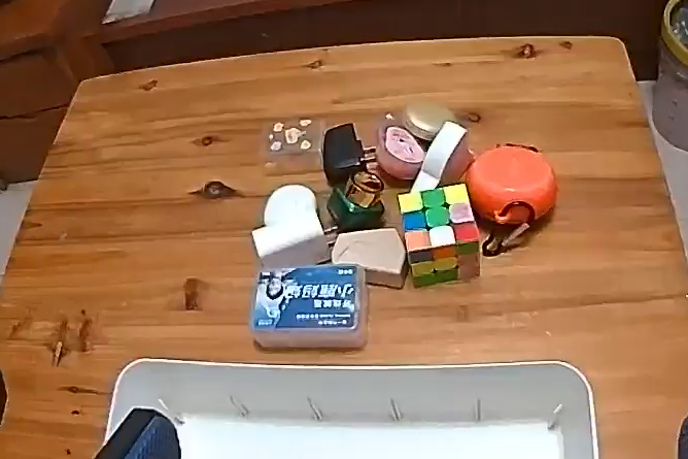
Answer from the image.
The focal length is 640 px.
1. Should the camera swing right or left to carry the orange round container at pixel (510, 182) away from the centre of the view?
Left.
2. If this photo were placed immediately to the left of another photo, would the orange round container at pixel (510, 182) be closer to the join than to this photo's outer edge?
Yes.
